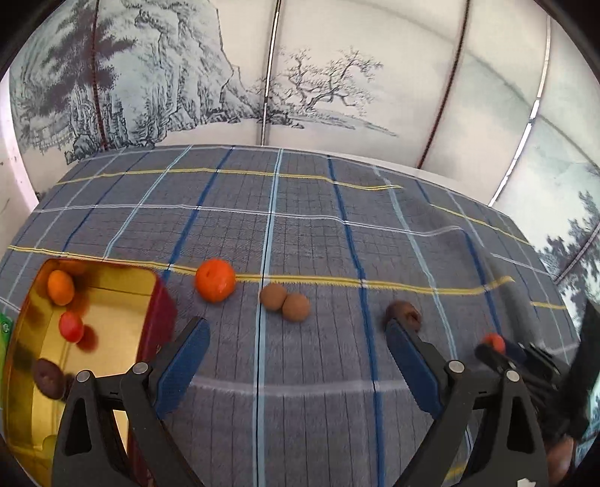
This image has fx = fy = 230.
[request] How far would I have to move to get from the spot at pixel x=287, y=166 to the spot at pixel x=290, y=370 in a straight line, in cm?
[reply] About 35.0 centimeters
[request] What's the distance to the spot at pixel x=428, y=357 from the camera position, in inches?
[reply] About 2.8 inches
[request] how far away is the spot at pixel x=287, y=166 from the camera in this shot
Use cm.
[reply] About 40.7 centimeters
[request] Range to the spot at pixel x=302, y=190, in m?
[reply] About 0.356 meters
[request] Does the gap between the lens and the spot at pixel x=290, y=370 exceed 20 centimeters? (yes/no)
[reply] No
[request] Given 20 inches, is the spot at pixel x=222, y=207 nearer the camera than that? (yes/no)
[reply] Yes
